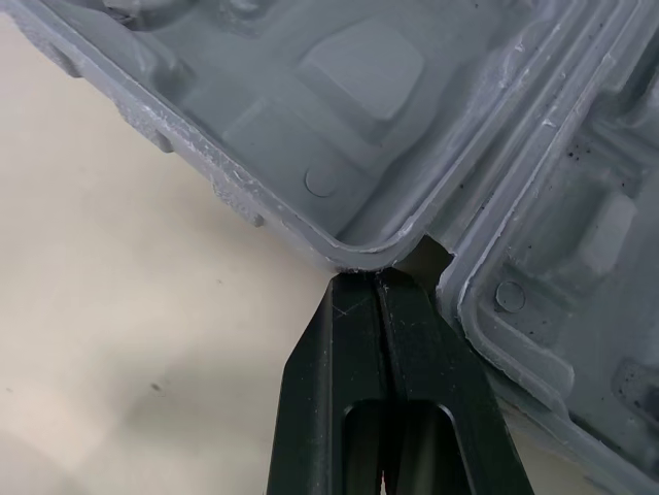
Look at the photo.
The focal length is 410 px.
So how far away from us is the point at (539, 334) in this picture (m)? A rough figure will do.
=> about 0.10 m
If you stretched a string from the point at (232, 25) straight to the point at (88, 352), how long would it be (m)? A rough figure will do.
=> about 0.10 m
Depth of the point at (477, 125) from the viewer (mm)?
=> about 98 mm
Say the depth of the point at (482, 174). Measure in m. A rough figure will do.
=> about 0.09 m
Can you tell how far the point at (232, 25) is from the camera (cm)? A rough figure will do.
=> about 11 cm
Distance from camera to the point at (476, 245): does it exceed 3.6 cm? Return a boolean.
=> true
